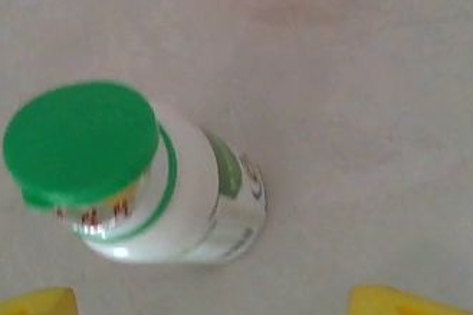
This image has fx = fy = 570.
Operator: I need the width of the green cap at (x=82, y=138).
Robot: The green cap at (x=82, y=138) is approximately 38 mm in width.
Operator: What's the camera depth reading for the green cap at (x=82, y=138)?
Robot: The green cap at (x=82, y=138) has a depth from the camera of 144 mm.
